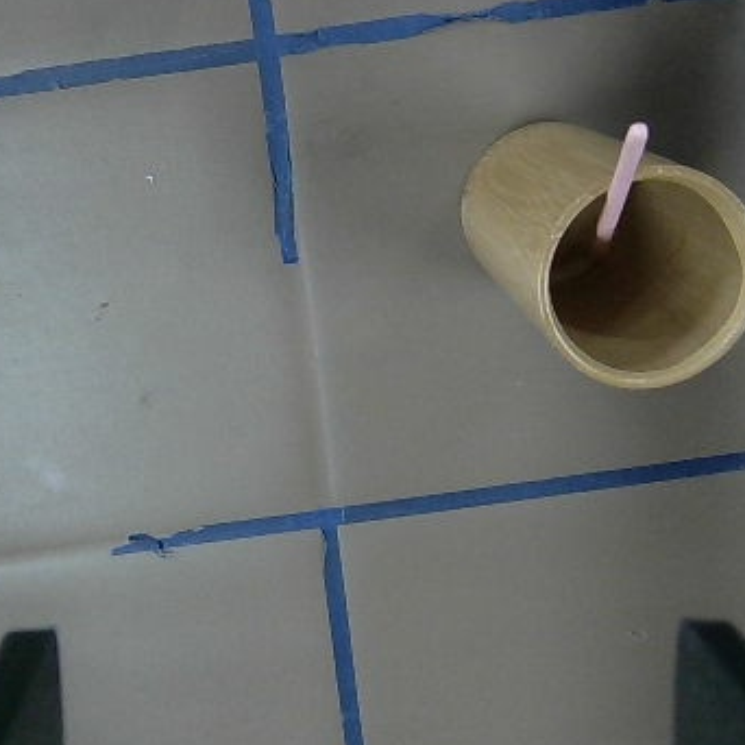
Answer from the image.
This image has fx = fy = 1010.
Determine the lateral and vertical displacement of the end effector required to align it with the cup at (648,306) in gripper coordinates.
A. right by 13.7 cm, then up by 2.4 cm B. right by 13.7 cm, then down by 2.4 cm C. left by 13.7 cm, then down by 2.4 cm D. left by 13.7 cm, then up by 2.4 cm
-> A. right by 13.7 cm, then up by 2.4 cm
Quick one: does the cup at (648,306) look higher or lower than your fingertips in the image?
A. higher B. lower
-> A. higher
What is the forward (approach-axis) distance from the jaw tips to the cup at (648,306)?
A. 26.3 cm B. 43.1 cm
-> A. 26.3 cm
